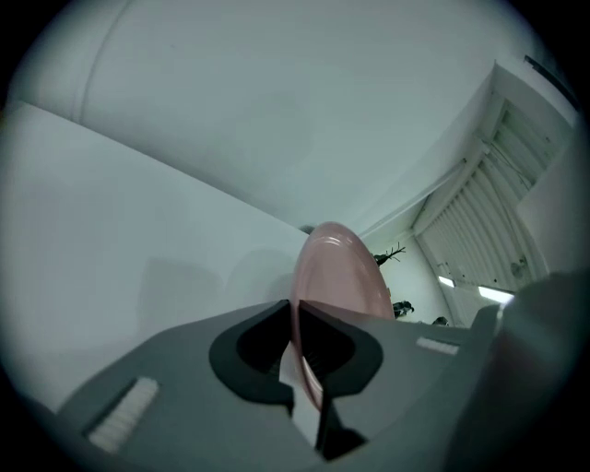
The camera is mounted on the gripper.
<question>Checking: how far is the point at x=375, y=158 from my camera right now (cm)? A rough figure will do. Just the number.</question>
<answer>54</answer>
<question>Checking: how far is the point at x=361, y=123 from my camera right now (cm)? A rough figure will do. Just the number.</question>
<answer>37</answer>
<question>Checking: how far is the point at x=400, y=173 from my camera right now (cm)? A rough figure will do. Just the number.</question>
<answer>70</answer>
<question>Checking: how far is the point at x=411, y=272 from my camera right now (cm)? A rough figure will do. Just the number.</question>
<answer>367</answer>
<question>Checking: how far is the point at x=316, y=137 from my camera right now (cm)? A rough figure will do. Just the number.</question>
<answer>39</answer>
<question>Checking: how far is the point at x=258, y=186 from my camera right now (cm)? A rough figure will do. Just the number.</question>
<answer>49</answer>
